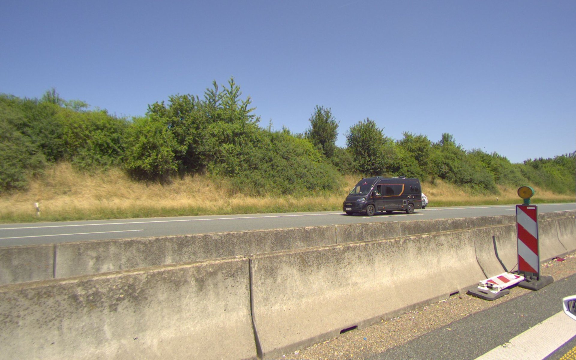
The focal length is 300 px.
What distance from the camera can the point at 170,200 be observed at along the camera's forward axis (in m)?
19.2

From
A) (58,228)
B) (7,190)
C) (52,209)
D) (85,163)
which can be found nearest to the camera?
(58,228)

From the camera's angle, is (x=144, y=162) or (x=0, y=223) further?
(x=144, y=162)

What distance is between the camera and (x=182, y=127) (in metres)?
25.6

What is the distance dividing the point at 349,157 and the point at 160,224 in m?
28.1

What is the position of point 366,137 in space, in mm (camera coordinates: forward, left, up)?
(37999, -9850, 5523)

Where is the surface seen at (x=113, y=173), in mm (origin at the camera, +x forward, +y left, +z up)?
(22585, 13515, 664)

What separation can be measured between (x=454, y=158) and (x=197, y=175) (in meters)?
42.8

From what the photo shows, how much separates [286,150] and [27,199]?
2068 cm

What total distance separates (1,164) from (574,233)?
27847 millimetres

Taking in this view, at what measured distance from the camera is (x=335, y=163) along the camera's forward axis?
118ft

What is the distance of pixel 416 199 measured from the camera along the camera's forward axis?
21.6 m

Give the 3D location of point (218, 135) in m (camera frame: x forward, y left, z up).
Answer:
(28.49, 6.92, 4.32)

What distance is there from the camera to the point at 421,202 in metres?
21.7

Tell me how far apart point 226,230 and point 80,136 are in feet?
63.1

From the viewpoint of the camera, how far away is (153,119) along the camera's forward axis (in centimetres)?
2447

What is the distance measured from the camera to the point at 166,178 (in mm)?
24623

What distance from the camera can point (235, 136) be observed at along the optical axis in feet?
93.9

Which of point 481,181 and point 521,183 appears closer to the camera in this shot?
point 481,181

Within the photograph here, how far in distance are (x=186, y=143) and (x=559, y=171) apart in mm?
89696

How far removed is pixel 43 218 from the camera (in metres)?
15.4

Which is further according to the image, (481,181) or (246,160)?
(481,181)

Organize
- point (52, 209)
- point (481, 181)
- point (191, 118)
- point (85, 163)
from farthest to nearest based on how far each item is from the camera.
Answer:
point (481, 181)
point (191, 118)
point (85, 163)
point (52, 209)
